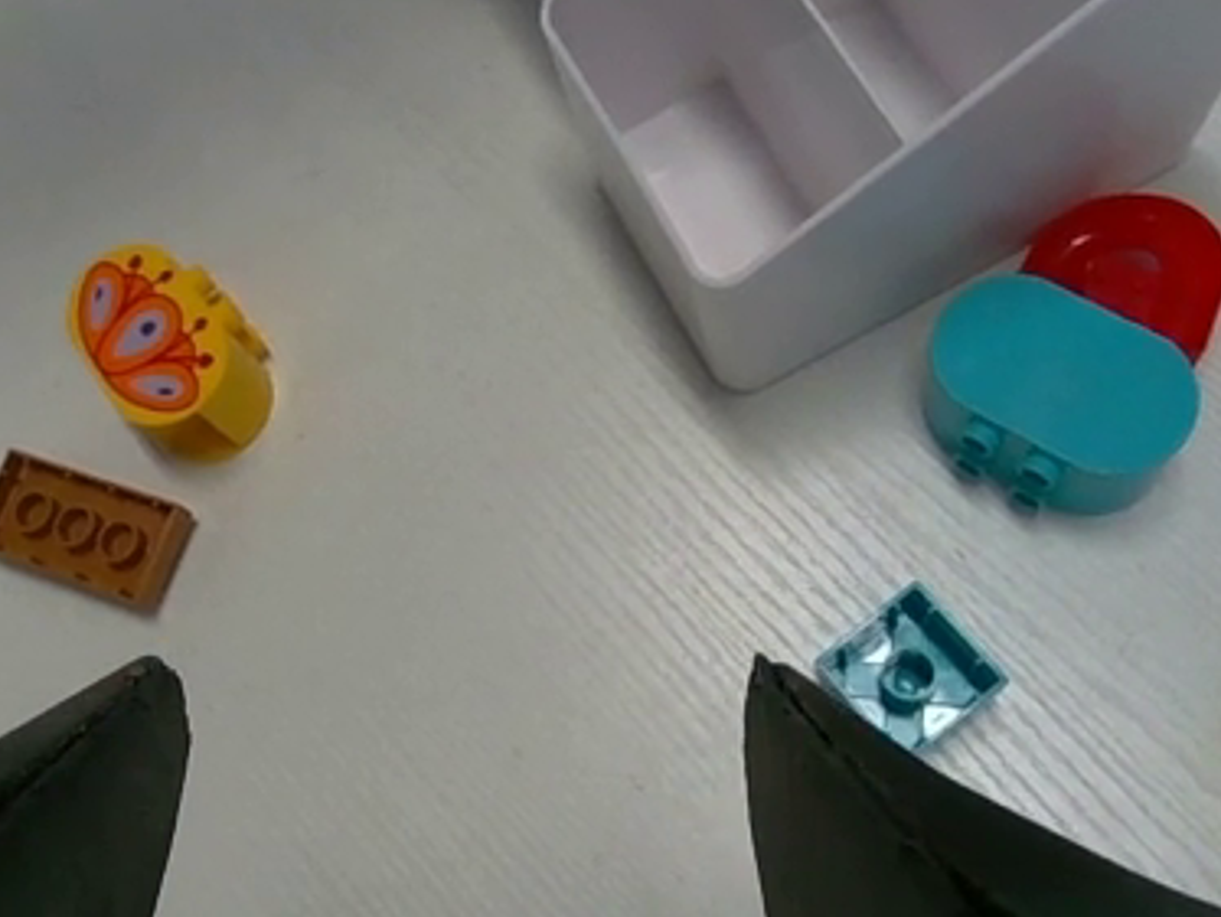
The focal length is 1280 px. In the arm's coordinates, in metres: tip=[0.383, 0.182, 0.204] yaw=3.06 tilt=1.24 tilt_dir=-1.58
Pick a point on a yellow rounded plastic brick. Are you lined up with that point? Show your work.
Yellow rounded plastic brick: at (164, 350)
Spot straight below the gripper: (655, 860)
Offset right in the image ≈ -0.130 m
Offset up in the image ≈ 0.139 m
Image right, in the arm's axes = (cos(yaw), sin(yaw)) = (cos(3.06), sin(3.06)) = (-0.997, 0.082)
Image up, in the arm's axes = (-sin(yaw), cos(yaw)) = (-0.082, -0.997)
Move = offset right × image right + offset up × image up = -0.130 × (-0.997, 0.082) + 0.139 × (-0.082, -0.997) = (0.118, -0.149) m
Goal = tip + move = (0.383, 0.182) + (0.118, -0.149) = (0.501, 0.033) m
Length of the move = √(0.118² + (-0.149)²) = 0.190 m
Lined up (within 0.02 m)? 0.190 ≥ 0.02, so no
